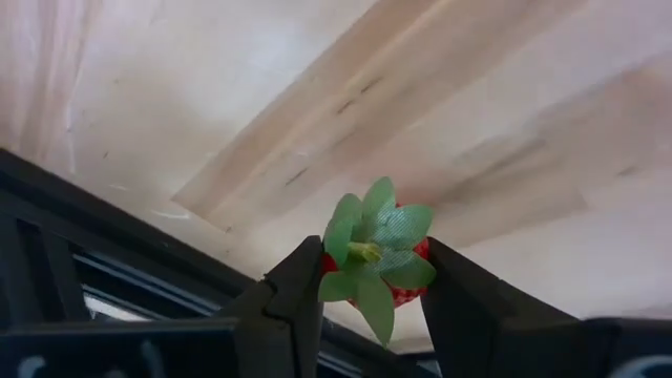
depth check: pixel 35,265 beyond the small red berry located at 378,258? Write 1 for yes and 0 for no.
1
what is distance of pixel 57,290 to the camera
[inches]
around 5.3 inches
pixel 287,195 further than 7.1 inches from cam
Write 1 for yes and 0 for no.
0
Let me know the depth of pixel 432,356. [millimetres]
around 226 millimetres
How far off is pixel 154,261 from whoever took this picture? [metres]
around 0.163 metres
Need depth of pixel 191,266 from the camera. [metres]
around 0.170 metres
